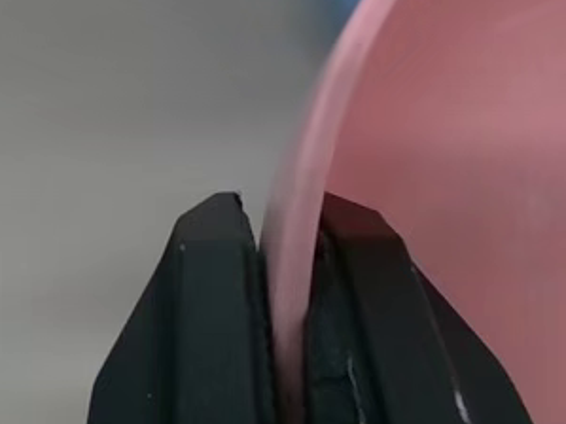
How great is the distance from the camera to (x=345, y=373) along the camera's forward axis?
0.217ft

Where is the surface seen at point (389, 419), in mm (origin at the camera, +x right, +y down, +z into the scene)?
(8, 16, 61)

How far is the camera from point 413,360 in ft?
0.213

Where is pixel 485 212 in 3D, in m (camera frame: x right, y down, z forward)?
(0.032, 0.000, 0.125)

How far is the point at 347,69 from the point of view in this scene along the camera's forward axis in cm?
7.4

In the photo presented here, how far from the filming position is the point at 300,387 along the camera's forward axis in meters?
0.071

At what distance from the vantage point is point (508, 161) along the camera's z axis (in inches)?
4.97

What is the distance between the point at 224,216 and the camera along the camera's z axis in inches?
2.98

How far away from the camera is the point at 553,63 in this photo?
0.126 meters

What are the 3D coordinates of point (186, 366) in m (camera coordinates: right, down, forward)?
(-0.008, 0.013, 0.062)

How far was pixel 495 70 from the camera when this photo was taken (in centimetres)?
12.1

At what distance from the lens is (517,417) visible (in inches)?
2.58

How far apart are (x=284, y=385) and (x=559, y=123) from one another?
0.081 metres

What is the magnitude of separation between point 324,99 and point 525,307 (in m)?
0.069
